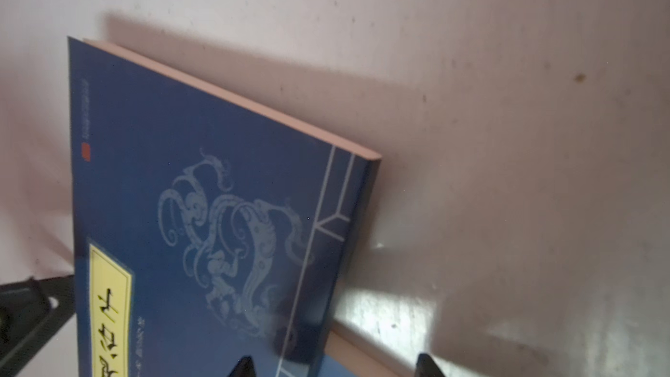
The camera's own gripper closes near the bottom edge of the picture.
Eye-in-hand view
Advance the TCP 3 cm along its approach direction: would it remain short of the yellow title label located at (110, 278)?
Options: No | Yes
Yes
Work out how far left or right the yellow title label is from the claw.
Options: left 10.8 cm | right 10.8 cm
left 10.8 cm
